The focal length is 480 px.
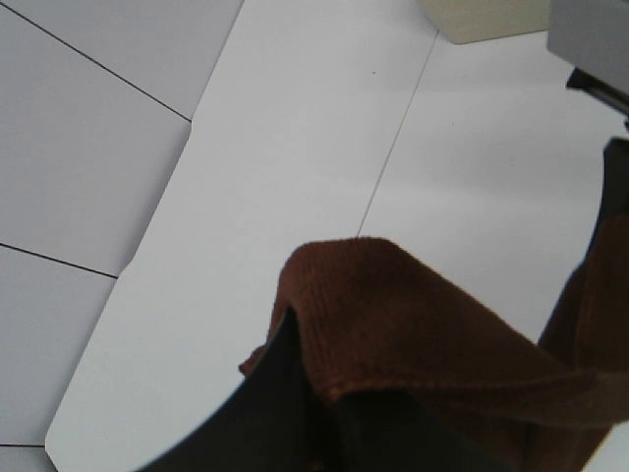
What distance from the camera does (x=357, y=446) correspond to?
2.50 inches

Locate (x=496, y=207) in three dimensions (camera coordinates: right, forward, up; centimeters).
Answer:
(22.8, 60.4, 0.8)

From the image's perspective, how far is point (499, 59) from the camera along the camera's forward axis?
667 mm

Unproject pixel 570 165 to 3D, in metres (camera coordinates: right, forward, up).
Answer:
(0.299, 0.567, 0.057)

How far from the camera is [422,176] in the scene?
686 millimetres

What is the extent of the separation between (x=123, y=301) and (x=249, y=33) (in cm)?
63.3

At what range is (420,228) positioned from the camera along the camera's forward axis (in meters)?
0.661

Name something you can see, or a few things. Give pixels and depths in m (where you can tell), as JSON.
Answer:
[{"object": "beige box", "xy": [481, 15], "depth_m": 0.644}, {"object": "towel", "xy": [413, 324]}]

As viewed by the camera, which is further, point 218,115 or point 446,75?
point 218,115

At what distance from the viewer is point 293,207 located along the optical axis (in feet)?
2.678

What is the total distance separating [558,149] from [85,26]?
2.654 feet

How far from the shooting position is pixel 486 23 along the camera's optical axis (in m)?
0.656

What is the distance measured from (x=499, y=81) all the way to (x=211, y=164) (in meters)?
0.578

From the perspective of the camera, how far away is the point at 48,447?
99.0 centimetres

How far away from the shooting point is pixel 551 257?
54.8 cm

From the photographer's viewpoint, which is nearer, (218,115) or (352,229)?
(352,229)

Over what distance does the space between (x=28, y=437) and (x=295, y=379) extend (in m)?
1.072
